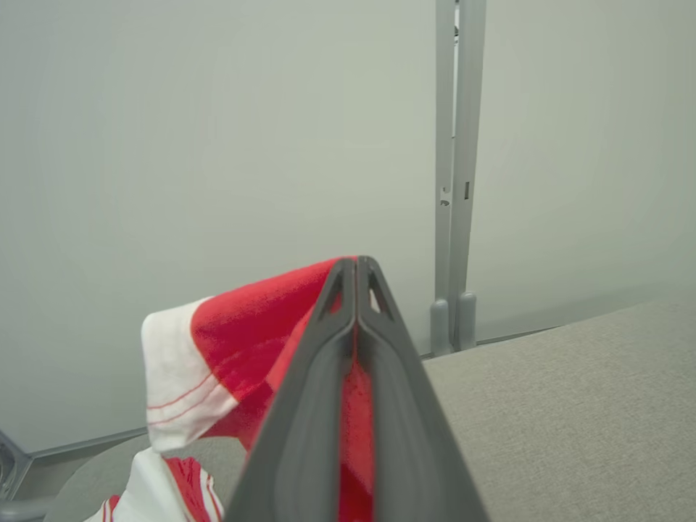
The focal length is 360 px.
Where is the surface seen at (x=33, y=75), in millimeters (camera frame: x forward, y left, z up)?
(421, 404, 238)

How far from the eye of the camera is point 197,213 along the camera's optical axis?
0.565m

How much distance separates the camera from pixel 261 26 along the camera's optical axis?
0.449m

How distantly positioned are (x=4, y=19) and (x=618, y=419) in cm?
84.8

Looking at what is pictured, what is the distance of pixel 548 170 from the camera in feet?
2.149

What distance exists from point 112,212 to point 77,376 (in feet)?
1.224

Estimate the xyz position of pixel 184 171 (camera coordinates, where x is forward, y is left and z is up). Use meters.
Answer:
(0.529, 0.249, 0.137)

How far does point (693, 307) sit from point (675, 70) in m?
0.422

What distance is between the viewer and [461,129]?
1.914ft

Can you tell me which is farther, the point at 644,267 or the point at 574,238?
the point at 644,267

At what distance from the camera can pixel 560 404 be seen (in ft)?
1.353

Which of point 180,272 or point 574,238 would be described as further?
point 574,238

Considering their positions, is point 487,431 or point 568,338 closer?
point 487,431

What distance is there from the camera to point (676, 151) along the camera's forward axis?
0.685 metres

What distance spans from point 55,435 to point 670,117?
142.1cm

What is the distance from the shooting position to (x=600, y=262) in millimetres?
796

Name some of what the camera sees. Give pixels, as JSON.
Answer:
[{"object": "red garment", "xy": [228, 327]}]

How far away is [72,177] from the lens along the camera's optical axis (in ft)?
1.642
